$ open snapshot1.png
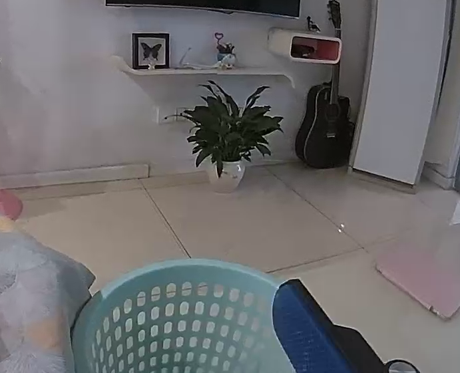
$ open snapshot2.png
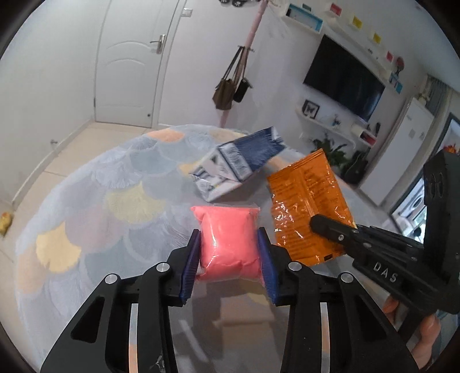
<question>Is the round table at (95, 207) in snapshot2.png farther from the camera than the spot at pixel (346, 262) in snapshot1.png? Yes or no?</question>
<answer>No</answer>
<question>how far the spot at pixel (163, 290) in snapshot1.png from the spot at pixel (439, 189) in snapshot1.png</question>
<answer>Around 2.61 meters</answer>
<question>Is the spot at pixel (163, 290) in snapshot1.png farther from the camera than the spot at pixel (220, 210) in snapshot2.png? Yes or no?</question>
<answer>Yes</answer>
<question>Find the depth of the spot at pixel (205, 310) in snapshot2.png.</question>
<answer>Around 0.11 meters</answer>
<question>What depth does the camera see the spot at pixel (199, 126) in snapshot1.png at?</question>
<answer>Around 2.01 meters</answer>
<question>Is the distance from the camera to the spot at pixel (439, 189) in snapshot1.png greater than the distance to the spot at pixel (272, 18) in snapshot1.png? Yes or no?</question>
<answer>Yes</answer>
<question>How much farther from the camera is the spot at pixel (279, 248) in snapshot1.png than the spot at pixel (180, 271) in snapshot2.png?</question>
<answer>1.69 meters</answer>
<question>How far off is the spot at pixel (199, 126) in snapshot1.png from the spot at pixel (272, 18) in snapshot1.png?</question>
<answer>Around 0.76 meters</answer>
